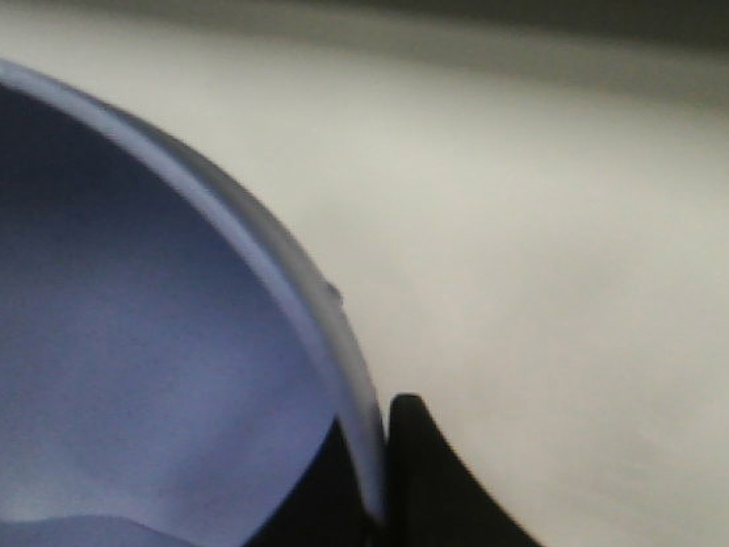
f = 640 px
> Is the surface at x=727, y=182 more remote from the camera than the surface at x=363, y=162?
nope
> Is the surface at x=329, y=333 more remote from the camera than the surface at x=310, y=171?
nope
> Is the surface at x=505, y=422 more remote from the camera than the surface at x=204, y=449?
yep
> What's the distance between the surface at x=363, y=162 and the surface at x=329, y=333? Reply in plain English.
The surface at x=363, y=162 and the surface at x=329, y=333 are 7.9 inches apart.
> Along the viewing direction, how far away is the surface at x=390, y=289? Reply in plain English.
In camera coordinates, the surface at x=390, y=289 has a depth of 14.7 inches.
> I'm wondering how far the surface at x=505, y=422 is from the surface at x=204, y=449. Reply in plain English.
Straight-line distance, the surface at x=204, y=449 to the surface at x=505, y=422: 10.4 inches.
